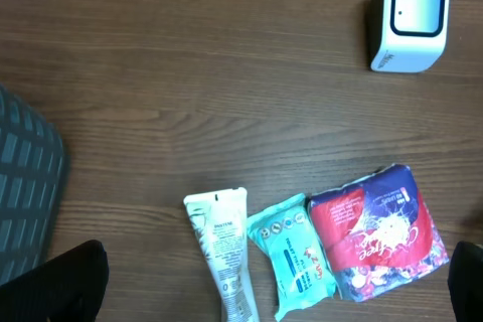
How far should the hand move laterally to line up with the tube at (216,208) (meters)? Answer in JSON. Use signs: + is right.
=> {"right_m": -0.064}
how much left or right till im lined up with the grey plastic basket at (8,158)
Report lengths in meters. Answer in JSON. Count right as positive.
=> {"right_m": -0.229}
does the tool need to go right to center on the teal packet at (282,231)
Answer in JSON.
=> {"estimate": true}
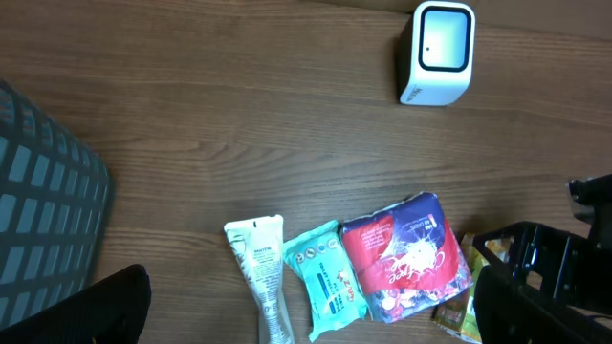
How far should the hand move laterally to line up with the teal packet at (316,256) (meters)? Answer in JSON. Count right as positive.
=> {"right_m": 0.011}
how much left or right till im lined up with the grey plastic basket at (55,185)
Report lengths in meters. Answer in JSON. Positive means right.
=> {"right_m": -0.227}
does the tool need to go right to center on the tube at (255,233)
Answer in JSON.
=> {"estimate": false}
